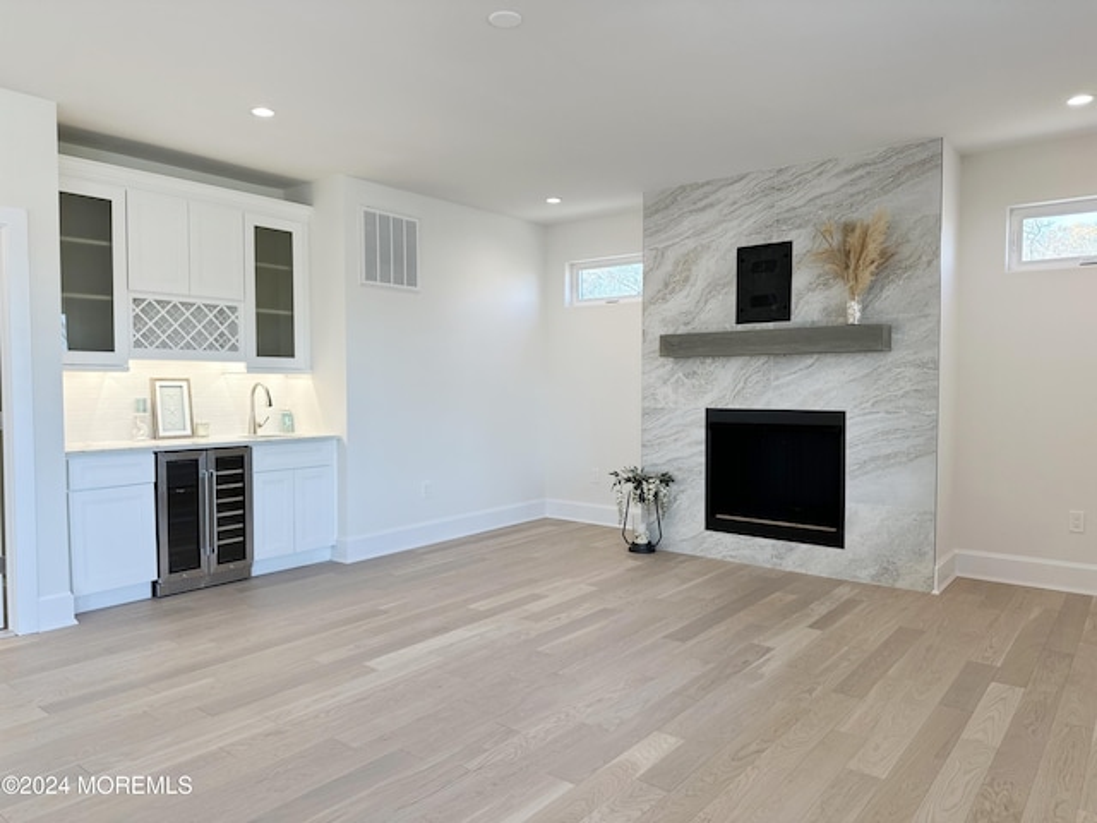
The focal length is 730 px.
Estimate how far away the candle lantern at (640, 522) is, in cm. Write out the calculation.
Edge pixels: (639, 501), (641, 544)
True size ≈ 31.7 cm
Size in the image = √((641 − 639)² + (544 − 501)²) = 43 px
Depth = focal length × true size / size in the image = 730 × 31.7 / 43 = 538.2 cm
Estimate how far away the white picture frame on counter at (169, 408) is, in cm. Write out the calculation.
Edge pixels: (172, 378), (172, 438)
True size ≈ 38.6 cm
Size in the image = 438 − 378 = 60 px
Depth = focal length × true size / size in the image = 730 × 38.6 / 60 = 469.6 cm
